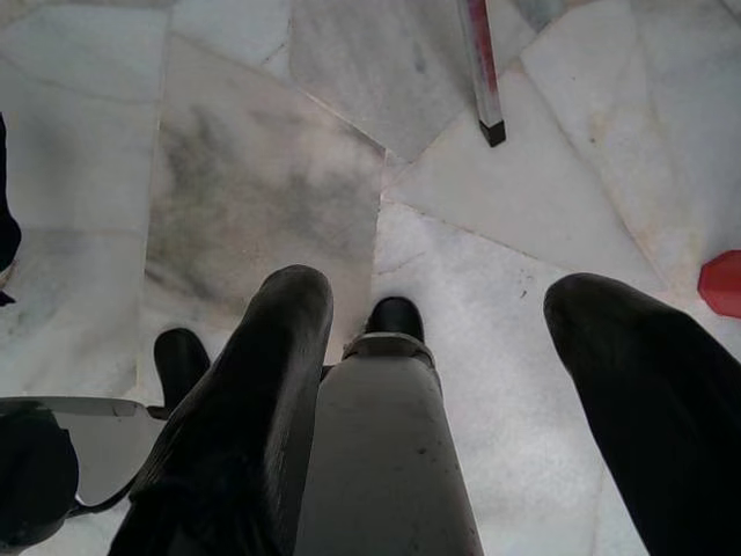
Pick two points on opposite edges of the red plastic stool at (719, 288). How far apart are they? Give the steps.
Actual span ≈ 7.1 cm
Endpoints: (719, 256), (719, 313)
Span in pixels = 313 − 256 = 57 px
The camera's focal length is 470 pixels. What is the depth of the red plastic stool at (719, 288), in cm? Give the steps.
Distance = focal length × actual span / span in pixels = 470 × 7.1 / 57 = 58.5 cm
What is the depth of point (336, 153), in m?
0.62
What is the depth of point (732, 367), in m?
0.07
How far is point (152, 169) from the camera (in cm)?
64.4
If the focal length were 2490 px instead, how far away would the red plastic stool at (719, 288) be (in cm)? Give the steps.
Distance = focal length × actual span / span in pixels = 2490 × 7.1 / 57 = 310.2 cm
